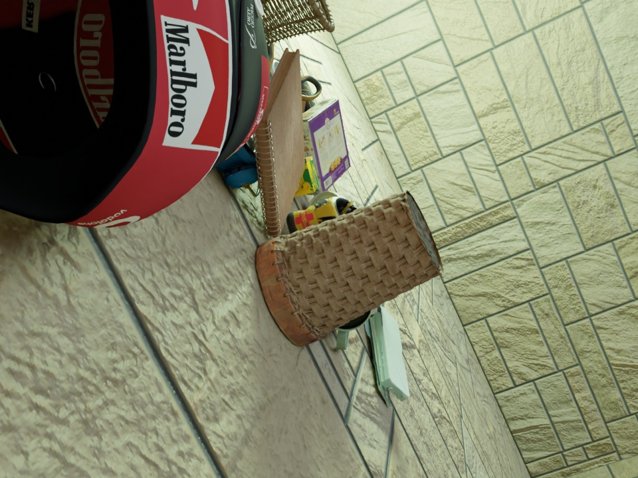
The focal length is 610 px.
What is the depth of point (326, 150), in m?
1.157
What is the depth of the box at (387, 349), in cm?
114.7
